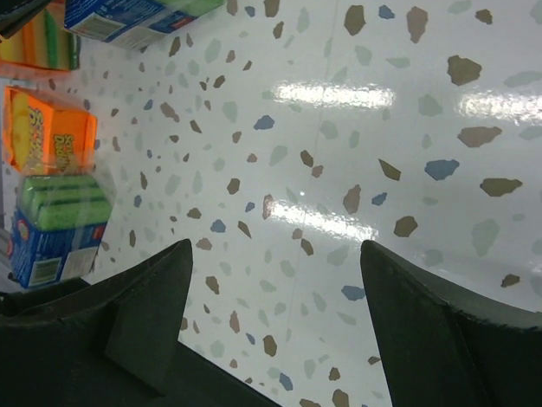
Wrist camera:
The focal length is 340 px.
Q: In three-dimensional space, how far apart are point (478, 155) and the blue pack near (54, 233) in millimeters?
A: Approximately 399 mm.
Q: In three-dimensional space, how far apart are the orange pack near (52, 132) and point (338, 16) in millimeters?
A: Approximately 338 mm.
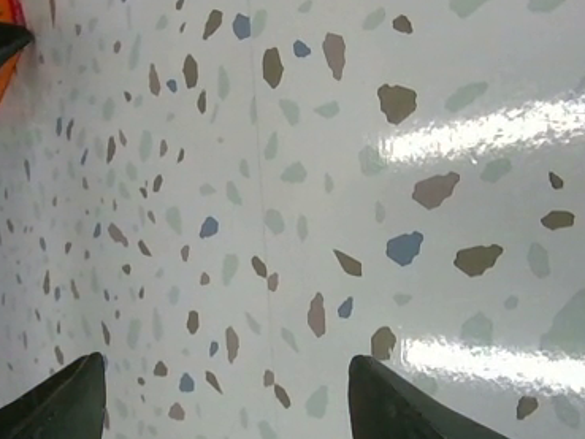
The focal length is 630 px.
Q: In three-dimensional space, how far apart are the speckled table near (346, 219) and point (124, 64) in millimeters?
A: Approximately 220 mm.
Q: In three-dimensional space, how far apart are point (172, 40) and point (16, 408) in millimeters?
A: Approximately 304 mm.
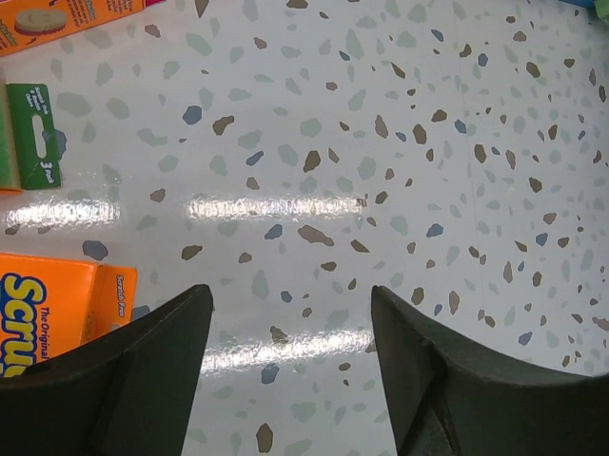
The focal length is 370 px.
Q: In three-dimensional space, how far apart are the boxy orange sponge pack near (58, 309) and point (332, 19) in millimeters?
A: Approximately 295 mm.
Q: In three-dimensional space, how far apart are point (62, 273) and point (499, 342) in millimeters?
A: Approximately 354 mm.
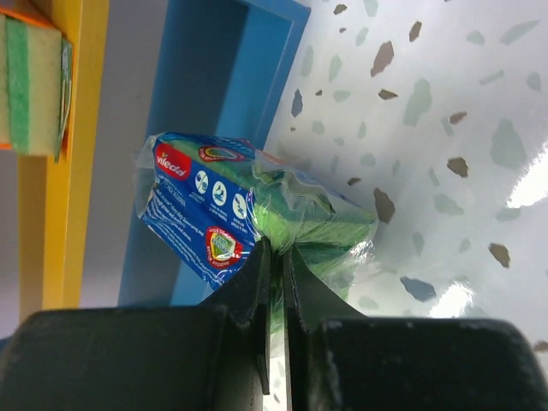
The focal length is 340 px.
Q: In three-dimensional space, how far apart are the blue sponge pack near (210, 224) and point (155, 80) in millimeters?
A: Approximately 306 mm.
Q: In three-dimensional space, how far apart are point (21, 80) and point (529, 283) in millimeters?
A: Approximately 278 mm.
